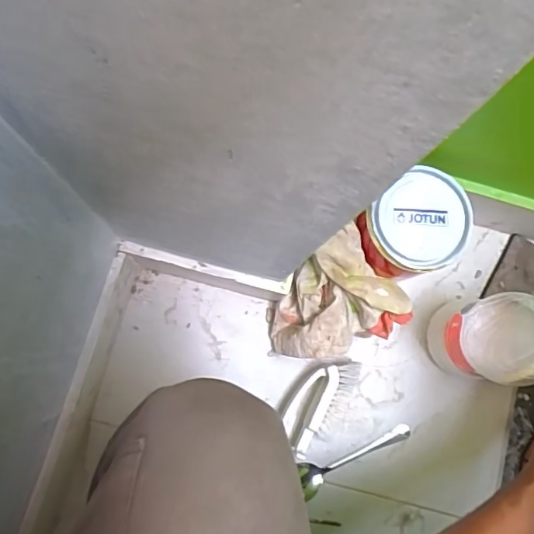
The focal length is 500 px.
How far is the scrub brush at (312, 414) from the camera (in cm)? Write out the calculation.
Edges: (360, 363), (291, 444)
Real span across the line of sight ≈ 12.3 cm
Span in pixels = √((360 − 291)² + (444 − 363)²) = 106 px
Distance = focal length × real span / span in pixels = 500 × 12.3 / 106 = 58.0 cm
